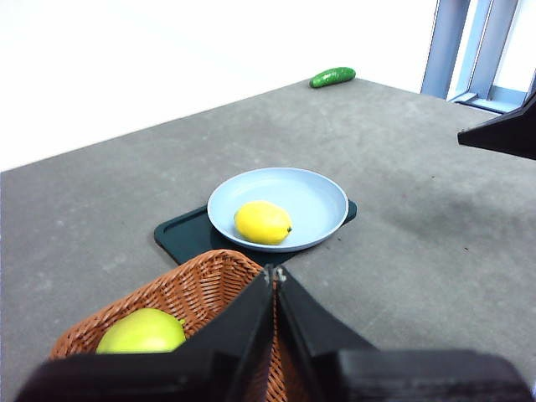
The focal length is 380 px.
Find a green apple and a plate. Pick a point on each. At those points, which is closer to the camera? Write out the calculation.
Green apple: at (149, 330), depth ~ 30.6 cm
Plate: at (315, 201), depth ~ 59.6 cm
Compare the depths: 30.6 < 59.6
Answer: green apple
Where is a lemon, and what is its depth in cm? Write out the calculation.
Pixel: (263, 222)
Edges: (234, 222), (291, 222)
Size in the image = 291 - 234 = 57 px
Actual size ~ 7.4 cm
Depth = focal length * actual size / size in the image = 380 * 7.4 / 57 = 49.3 cm
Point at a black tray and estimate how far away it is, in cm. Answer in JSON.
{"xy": [188, 234], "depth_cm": 53.1}
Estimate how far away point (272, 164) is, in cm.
70.6
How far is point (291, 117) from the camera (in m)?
0.887
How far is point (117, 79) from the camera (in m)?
0.746
